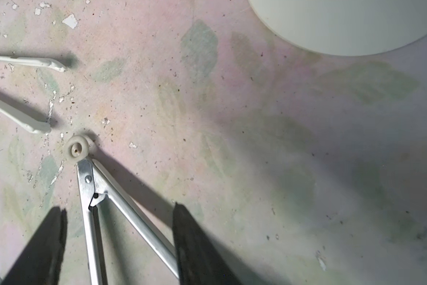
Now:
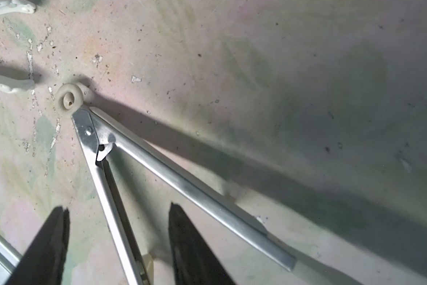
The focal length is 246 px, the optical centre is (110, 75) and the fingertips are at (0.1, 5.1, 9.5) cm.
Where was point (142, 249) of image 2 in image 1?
out of view
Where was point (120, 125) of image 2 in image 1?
[114, 180]
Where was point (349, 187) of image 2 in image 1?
[280, 273]
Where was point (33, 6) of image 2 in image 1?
[64, 68]
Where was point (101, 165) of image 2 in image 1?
[92, 209]
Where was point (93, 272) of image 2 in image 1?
out of view
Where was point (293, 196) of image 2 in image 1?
[238, 271]
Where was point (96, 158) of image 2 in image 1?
[90, 203]
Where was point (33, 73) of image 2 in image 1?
[51, 118]
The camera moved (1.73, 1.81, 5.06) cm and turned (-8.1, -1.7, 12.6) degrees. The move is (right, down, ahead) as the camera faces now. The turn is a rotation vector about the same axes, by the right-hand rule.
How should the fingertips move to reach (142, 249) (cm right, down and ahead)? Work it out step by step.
In image 1: out of view, so can't triangulate
Depth by eye: about 18.3 cm
Right of the camera: about 2.3 cm
Down from the camera: about 12.0 cm
Offset = (right, down, depth) - fingertips = (2.3, 12.0, 18.3) - (0.1, 5.1, 9.5) = (2.2, 6.9, 8.8) cm
Between the fingers? no
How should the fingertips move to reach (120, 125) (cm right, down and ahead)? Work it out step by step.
In image 1: (114, 180)
Lens distortion: small, but non-square pixels can throw off triangulation
Depth by eye: about 17.0 cm
Right of the camera: about 0.7 cm
Down from the camera: about 3.2 cm
Offset = (right, down, depth) - fingertips = (0.7, 3.2, 17.0) - (0.1, 5.1, 9.5) = (0.6, -1.9, 7.5) cm
Between the fingers? no
